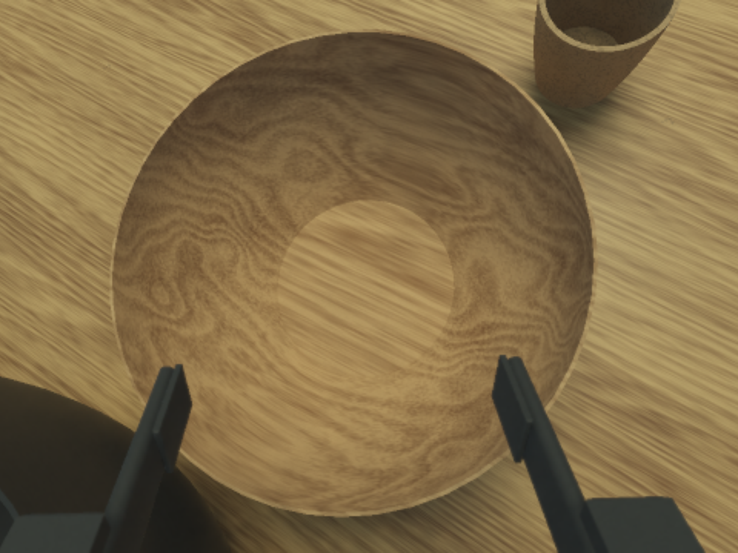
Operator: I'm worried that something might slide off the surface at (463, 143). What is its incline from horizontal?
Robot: 57 degrees
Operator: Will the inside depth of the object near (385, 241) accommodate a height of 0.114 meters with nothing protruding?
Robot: No
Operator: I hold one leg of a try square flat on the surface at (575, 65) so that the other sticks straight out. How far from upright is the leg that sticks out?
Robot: 86 degrees
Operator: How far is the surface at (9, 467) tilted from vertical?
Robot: 1 degree
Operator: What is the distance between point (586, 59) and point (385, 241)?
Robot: 0.104 meters
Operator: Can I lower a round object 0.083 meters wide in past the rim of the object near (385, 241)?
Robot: Yes
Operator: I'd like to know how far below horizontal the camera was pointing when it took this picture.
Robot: 76 degrees
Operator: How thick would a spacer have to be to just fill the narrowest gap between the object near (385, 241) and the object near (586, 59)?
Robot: 0.034 meters
